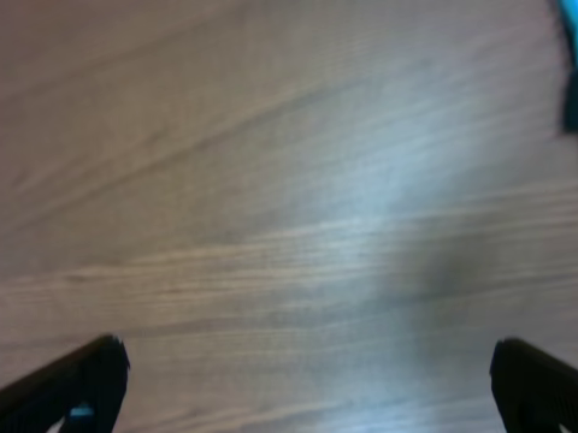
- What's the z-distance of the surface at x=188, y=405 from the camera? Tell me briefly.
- The z-distance from the camera to the surface at x=188, y=405 is 15.9 inches.
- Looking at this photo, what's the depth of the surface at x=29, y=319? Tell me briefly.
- The distance between the lens and the surface at x=29, y=319 is 18.4 inches.
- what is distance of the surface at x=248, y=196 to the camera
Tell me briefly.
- The camera is separated from the surface at x=248, y=196 by 14.7 inches.
